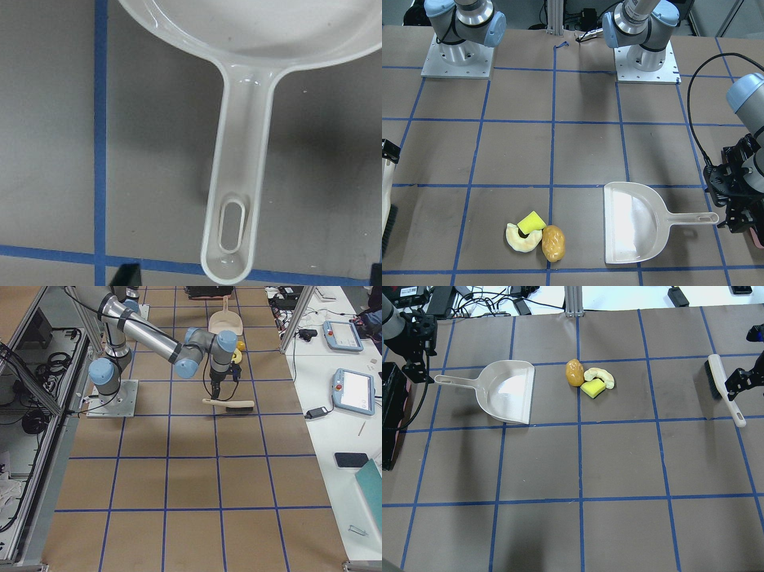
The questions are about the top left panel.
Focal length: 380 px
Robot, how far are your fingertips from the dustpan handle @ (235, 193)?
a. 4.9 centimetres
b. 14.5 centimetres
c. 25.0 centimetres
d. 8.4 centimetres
d
